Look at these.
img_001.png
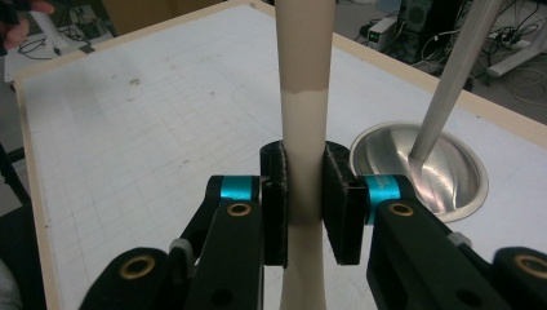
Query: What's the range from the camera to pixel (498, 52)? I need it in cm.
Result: 161.7 cm.
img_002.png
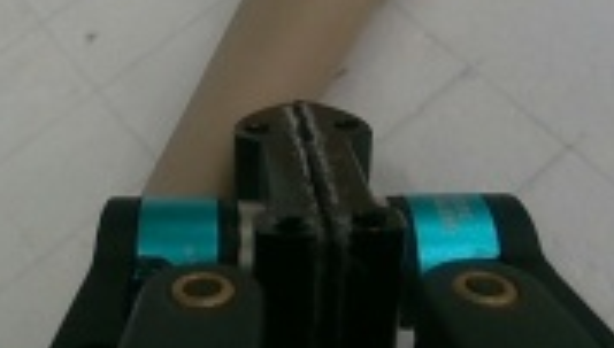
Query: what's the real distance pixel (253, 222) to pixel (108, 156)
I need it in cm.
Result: 5.4 cm.
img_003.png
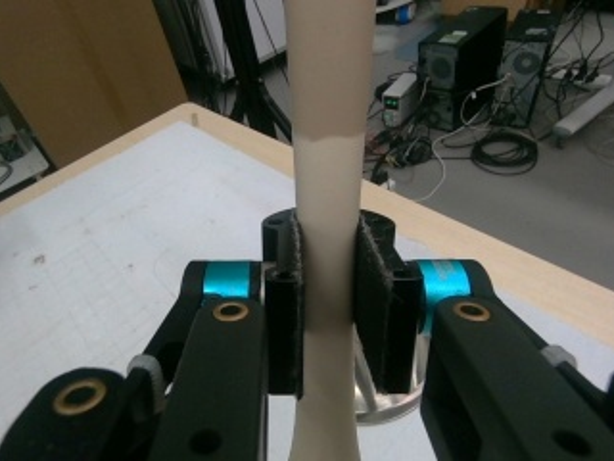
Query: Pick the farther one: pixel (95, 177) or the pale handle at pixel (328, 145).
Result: Pixel (95, 177).
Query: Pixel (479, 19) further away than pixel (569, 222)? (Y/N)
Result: Y.
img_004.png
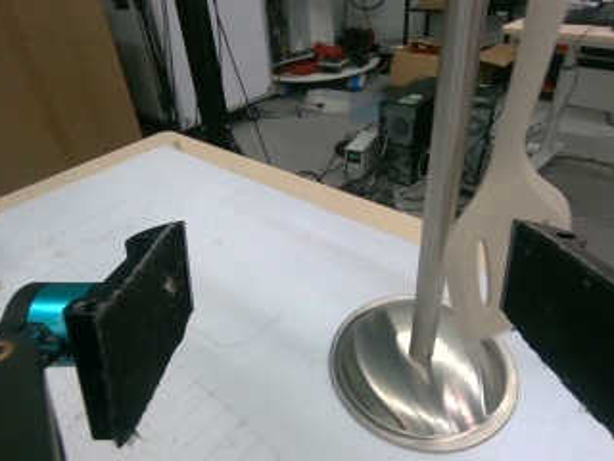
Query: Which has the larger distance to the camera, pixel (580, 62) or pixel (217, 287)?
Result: Pixel (580, 62).
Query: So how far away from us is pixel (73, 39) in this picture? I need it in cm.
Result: 170.6 cm.
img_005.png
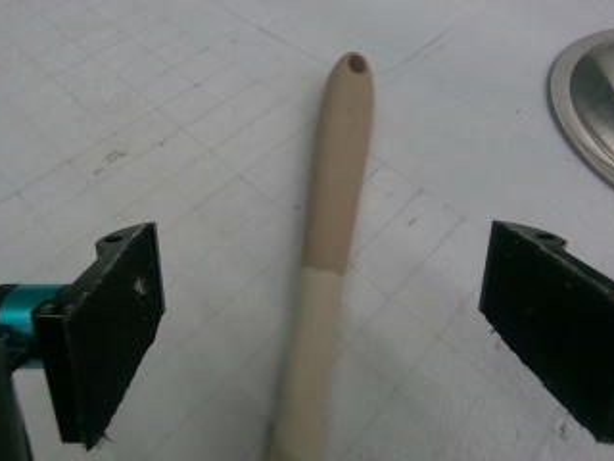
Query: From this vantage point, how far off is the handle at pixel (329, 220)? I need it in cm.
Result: 15.9 cm.
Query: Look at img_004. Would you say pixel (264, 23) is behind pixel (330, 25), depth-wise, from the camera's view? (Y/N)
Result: N.
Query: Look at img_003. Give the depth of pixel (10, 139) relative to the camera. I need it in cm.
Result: 205.3 cm.
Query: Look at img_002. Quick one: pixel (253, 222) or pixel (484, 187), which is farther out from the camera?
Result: Pixel (484, 187).
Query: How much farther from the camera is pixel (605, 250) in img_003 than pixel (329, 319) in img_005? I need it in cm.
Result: 106.8 cm.
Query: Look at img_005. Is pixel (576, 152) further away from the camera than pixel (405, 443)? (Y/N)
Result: Y.
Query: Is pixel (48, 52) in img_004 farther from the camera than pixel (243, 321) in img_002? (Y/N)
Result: Y.
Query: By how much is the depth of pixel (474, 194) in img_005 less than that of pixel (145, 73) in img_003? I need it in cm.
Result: 179.4 cm.
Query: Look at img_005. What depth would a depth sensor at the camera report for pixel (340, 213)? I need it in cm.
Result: 16.1 cm.
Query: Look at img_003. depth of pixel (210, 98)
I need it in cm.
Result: 202.2 cm.
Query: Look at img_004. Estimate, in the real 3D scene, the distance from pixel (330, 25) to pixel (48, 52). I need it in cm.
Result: 204.5 cm.
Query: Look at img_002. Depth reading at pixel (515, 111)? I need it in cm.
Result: 11.8 cm.
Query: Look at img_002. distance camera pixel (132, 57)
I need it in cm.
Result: 12.7 cm.
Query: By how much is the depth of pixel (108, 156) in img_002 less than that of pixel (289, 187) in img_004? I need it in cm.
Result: 47.8 cm.
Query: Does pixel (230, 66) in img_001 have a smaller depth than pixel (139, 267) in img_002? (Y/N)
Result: N.
